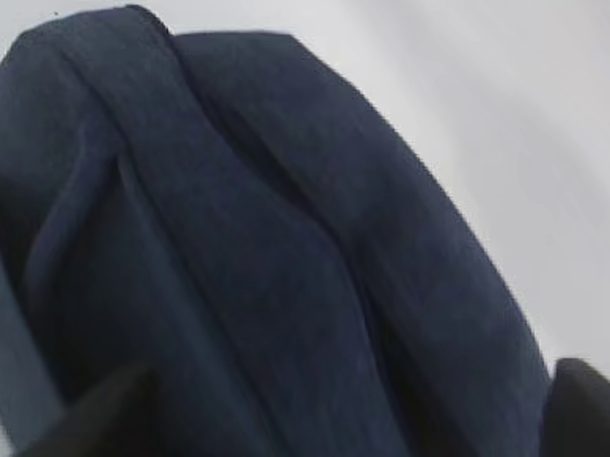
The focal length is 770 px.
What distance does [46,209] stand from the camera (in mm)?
210

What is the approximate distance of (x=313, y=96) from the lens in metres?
0.24

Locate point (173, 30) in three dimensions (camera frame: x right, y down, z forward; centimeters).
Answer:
(-7.7, -11.6, 45.6)

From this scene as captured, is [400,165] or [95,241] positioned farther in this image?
[400,165]

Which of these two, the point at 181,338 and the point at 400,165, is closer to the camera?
the point at 181,338

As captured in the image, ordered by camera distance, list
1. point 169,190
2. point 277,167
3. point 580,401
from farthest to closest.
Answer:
point 277,167, point 169,190, point 580,401

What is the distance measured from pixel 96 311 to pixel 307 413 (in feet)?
0.23

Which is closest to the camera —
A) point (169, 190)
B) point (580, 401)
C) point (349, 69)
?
point (580, 401)

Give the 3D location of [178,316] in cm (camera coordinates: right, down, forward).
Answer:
(-3.1, 2.1, 19.0)

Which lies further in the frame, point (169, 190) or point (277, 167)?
point (277, 167)

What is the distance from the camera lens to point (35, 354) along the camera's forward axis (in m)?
0.23

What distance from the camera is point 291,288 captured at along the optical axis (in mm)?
192

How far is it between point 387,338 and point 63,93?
0.12 m

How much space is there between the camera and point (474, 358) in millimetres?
236

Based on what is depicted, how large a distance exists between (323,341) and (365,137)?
7.7 centimetres

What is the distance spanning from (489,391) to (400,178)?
0.234ft

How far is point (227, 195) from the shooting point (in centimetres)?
19.7

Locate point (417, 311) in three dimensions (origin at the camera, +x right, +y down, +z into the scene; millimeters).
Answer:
(35, 26, 240)

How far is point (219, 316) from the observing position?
0.18 meters

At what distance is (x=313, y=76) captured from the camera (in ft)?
0.79

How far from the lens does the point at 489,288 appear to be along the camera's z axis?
246mm

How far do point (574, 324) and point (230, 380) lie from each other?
1.345 ft

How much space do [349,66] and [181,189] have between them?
35.1 centimetres
